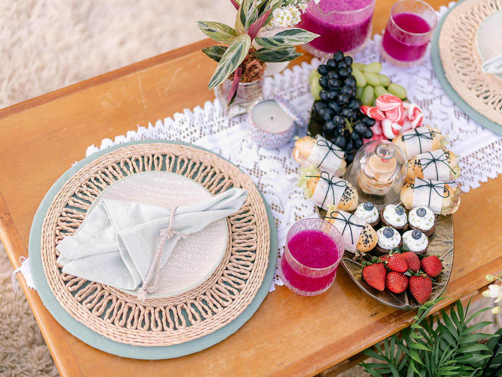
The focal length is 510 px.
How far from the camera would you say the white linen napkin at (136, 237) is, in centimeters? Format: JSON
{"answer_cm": 66.0}
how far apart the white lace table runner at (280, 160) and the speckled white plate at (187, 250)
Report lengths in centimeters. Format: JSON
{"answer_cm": 22.7}
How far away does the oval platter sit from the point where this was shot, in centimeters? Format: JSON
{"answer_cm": 70.2}
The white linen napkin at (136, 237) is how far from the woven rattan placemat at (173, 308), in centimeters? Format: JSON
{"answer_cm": 10.7}
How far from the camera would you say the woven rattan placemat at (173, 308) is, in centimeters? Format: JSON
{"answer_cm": 67.7}
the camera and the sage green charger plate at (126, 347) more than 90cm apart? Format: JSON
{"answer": false}
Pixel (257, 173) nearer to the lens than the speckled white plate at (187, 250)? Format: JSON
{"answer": false}
